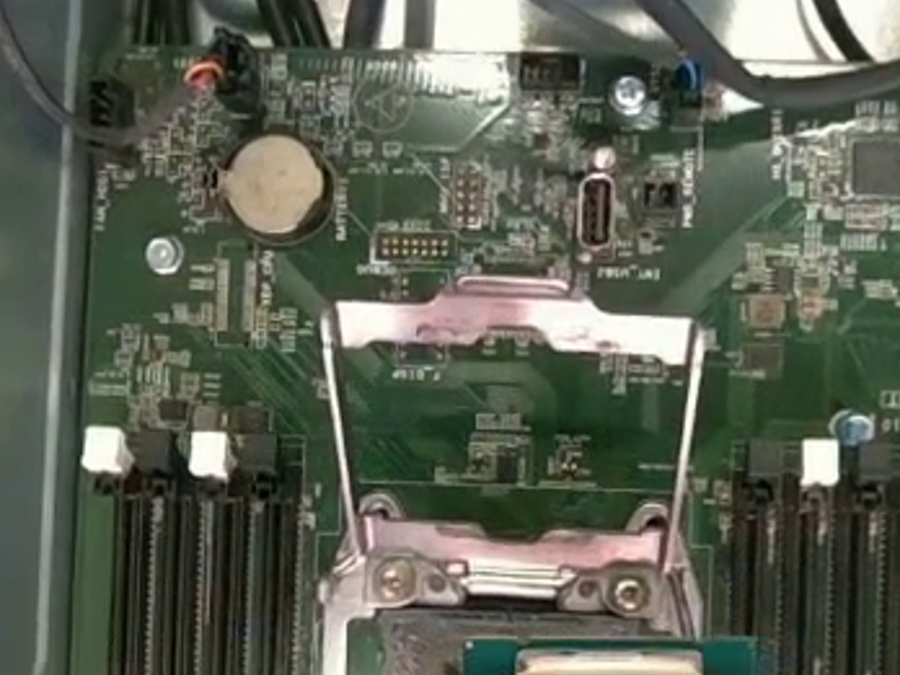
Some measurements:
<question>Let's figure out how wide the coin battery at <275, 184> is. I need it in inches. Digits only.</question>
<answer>0.9</answer>
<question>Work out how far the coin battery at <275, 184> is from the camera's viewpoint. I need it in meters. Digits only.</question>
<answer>0.205</answer>
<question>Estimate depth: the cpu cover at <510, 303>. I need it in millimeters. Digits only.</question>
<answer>207</answer>
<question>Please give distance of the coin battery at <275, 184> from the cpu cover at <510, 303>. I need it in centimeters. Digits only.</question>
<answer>5.3</answer>
